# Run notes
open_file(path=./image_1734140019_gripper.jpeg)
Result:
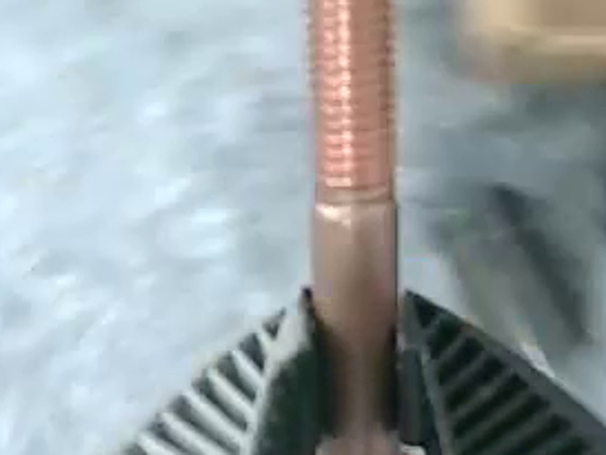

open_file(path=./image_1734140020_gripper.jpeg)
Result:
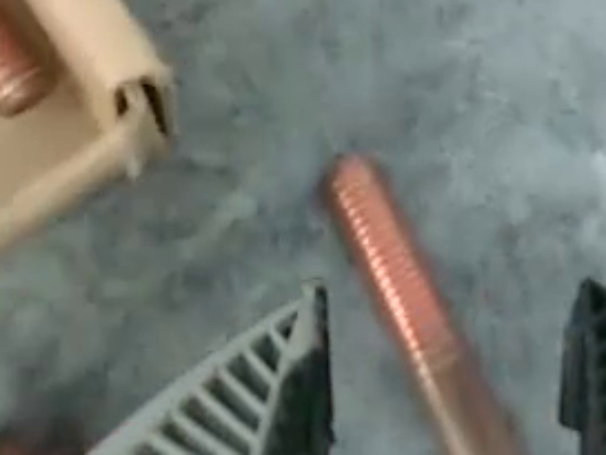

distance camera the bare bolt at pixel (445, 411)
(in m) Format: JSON {"result_m": 0.140}
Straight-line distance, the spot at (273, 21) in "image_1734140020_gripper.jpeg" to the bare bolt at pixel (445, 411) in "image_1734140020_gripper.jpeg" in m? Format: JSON {"result_m": 0.063}
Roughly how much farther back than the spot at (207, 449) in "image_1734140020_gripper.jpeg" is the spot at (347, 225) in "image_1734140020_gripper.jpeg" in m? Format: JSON {"result_m": 0.042}
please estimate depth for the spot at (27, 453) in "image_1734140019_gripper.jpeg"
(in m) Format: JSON {"result_m": 0.202}
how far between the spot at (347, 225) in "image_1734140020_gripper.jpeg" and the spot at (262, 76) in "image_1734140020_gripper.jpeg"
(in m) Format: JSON {"result_m": 0.026}
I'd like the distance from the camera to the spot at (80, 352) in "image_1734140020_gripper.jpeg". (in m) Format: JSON {"result_m": 0.148}
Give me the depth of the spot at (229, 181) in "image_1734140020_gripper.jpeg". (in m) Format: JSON {"result_m": 0.150}
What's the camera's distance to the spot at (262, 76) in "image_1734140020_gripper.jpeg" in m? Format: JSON {"result_m": 0.151}
